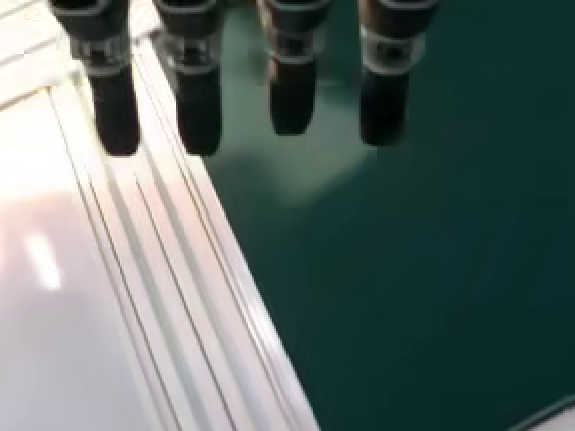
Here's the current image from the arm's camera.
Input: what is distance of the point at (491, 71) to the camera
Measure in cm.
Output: 66.8 cm
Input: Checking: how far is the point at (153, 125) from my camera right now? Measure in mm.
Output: 694 mm
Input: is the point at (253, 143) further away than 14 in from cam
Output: yep
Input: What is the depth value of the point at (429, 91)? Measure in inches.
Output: 26.3 in
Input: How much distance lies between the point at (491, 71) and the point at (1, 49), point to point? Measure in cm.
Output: 48.8 cm
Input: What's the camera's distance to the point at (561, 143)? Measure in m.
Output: 0.635 m
